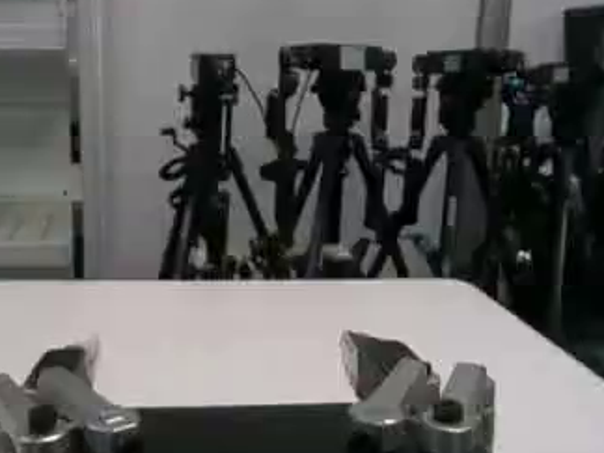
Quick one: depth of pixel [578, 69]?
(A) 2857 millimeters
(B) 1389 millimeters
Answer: B
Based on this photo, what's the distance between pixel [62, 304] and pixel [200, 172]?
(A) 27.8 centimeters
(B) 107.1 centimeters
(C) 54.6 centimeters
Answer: C
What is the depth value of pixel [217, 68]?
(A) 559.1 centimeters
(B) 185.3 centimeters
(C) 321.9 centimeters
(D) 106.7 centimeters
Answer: D
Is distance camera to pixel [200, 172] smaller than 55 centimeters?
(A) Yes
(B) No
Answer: B
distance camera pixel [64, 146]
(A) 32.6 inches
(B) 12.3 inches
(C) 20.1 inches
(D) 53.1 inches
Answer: D
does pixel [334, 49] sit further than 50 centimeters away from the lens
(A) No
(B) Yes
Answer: B
